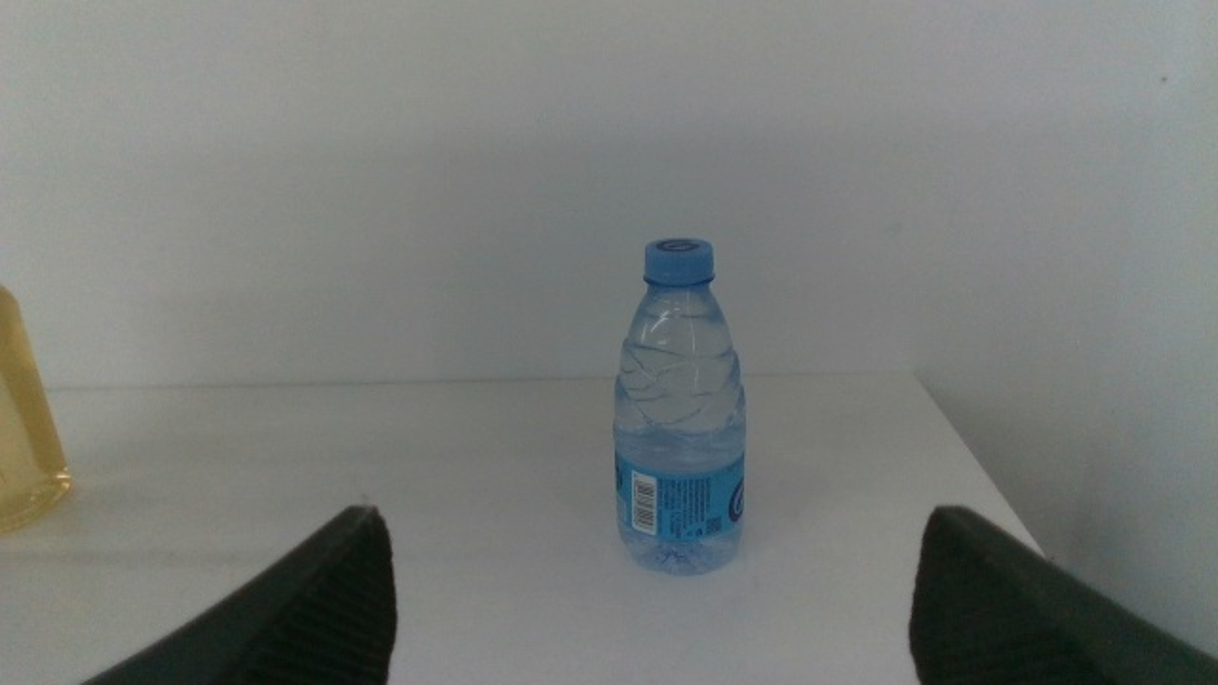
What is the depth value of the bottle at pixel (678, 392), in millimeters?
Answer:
Somewhere near 393 mm.
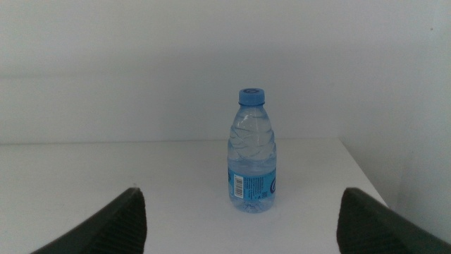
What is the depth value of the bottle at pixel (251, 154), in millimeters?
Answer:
Somewhere near 395 mm.
